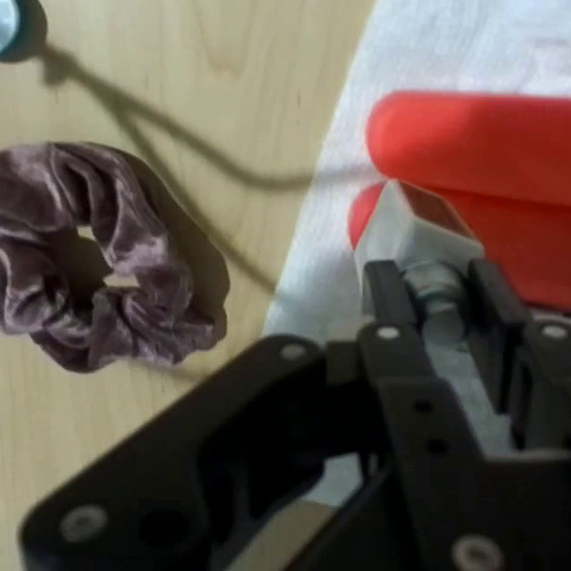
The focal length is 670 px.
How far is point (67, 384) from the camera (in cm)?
29.4
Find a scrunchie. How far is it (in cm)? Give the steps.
Pixel: (35, 191)
Opposite edges: (19, 146), (112, 360)
Span in pixels = √((112 − 19)² + (360 − 146)²) = 233 px
Actual span ≈ 8.7 cm
Depth = focal length × actual span / span in pixels = 670 × 8.7 / 233 = 25.0 cm
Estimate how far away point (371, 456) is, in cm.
10.6
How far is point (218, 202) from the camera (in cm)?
26.9
